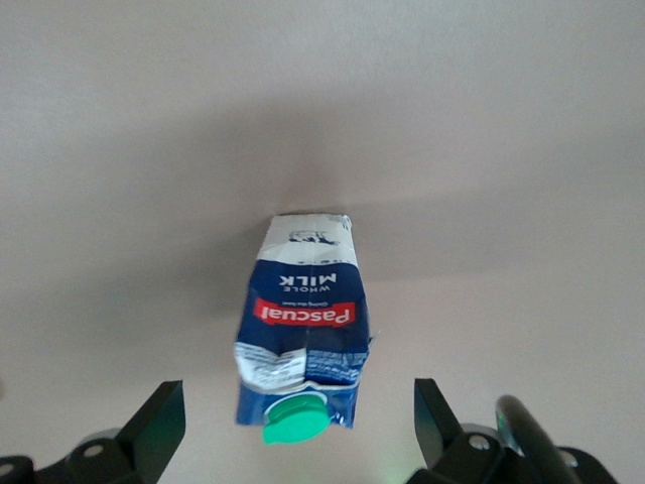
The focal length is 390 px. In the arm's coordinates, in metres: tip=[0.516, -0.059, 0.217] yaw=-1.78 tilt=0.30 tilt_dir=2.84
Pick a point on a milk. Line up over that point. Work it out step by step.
Milk: pixel (300, 327)
Going straight down, the gripper lands at: (300, 370)
Gap right in the picture ≈ -0.001 m
Gap up in the picture ≈ 0.008 m
Picture right, in the arm's axes = (cos(yaw), sin(yaw)) = (cos(-1.78), sin(-1.78)) = (-0.208, -0.978)
Picture up, in the arm's axes = (-sin(yaw), cos(yaw)) = (0.978, -0.208)
Move = gap right · picture right + gap up · picture up = -0.001 · (-0.208, -0.978) + 0.008 · (0.978, -0.208) = (0.008, -0.001) m
Target = tip + move = (0.516, -0.059) + (0.008, -0.001) = (0.524, -0.060) m
Length of the move = √(0.008² + (-0.001)²) = 0.008 m
Lined up before the move (within 0.02 m)? 0.008 < 0.02, so yes
